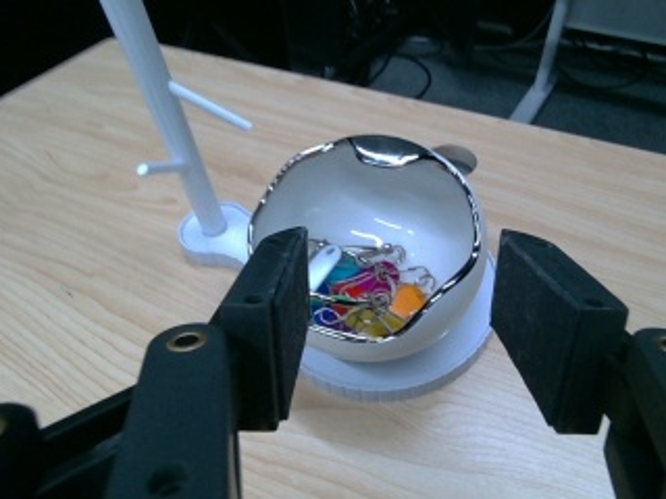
Query: How far is the bowl at (373, 223) located from the stand at (167, 125) in inches? No need to be exact. Reply in plain English.
Result: Straight line: 6 inches.
Query: Depth to the bowl at (373, 223), please. (Unit: inches) No need to be exact. Reply in plain English.
Result: Close to 12 inches.
Query: At what distance from the camera does the spot at pixel (469, 466) appear in inches? No need to be exact. Reply in plain English.
Result: Depth: 10 inches.
Query: dist the spot at pixel (361, 466) to the spot at pixel (639, 246) in inches? No need to be exact. Reply in plain English.
Result: Looks like 10 inches.
